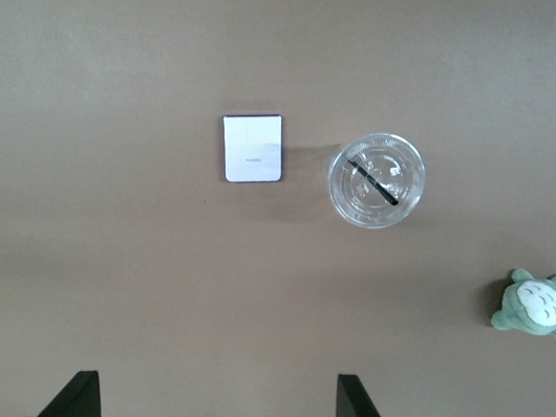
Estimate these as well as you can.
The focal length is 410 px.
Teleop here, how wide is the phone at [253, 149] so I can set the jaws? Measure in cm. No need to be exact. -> approx. 8 centimetres
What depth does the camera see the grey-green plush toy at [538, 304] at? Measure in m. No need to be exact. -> approx. 0.55 metres
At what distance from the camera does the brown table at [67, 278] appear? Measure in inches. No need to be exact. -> approx. 24 inches
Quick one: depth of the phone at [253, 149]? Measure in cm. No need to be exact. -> approx. 54 centimetres
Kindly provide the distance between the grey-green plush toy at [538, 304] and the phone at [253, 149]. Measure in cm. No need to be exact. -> approx. 44 centimetres
